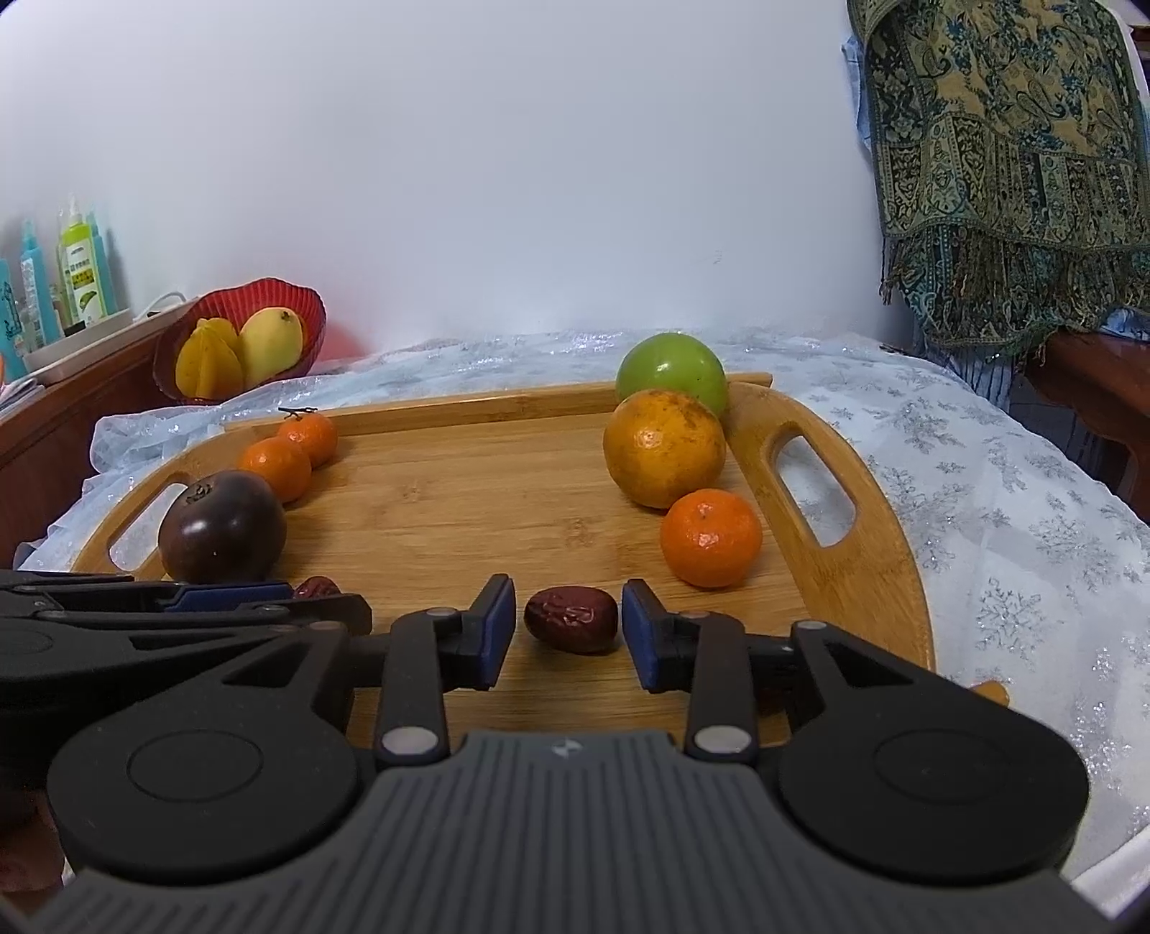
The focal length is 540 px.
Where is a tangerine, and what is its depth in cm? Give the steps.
Pixel: (710, 537)
Endpoints: (660, 539), (762, 539)
Size in pixels = 762 - 660 = 102 px
Physical size ≈ 3.6 cm
Distance = focal length * physical size / size in pixels = 540 * 3.6 / 102 = 19.1 cm
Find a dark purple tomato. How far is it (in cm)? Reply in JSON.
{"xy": [221, 526], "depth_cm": 18.2}
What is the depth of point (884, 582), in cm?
14.7
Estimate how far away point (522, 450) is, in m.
0.290
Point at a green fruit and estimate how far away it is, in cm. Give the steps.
Pixel: (673, 367)
Endpoints: (621, 361), (727, 380)
Size in pixels = sqrt((727 - 621)^2 + (380 - 361)^2) = 108 px
Physical size ≈ 5.5 cm
Distance = focal length * physical size / size in pixels = 540 * 5.5 / 108 = 27.5 cm
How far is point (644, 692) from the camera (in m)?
0.150
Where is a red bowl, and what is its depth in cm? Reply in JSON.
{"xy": [246, 302], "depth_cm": 56.1}
